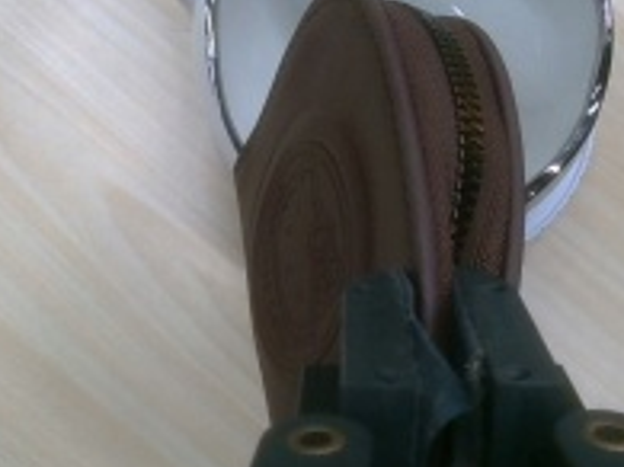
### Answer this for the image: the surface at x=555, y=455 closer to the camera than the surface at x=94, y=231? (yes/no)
yes

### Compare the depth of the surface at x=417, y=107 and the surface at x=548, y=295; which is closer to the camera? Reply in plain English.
Comparing the surface at x=417, y=107 with the surface at x=548, y=295, the nearer to the camera is the surface at x=417, y=107.

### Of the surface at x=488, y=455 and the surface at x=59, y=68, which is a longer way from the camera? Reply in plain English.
Comparing how far the surface at x=488, y=455 and the surface at x=59, y=68 are from the camera, the farther is the surface at x=59, y=68.

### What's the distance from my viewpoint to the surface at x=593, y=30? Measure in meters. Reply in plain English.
The depth of the surface at x=593, y=30 is 0.219 metres.

